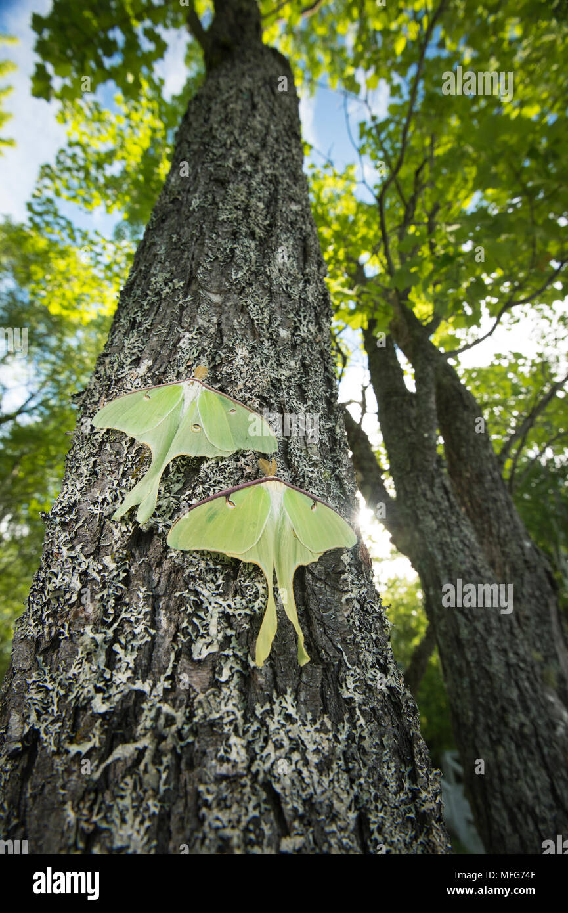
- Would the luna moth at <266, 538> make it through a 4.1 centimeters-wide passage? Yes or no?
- No
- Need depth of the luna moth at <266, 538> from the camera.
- 8.5 inches
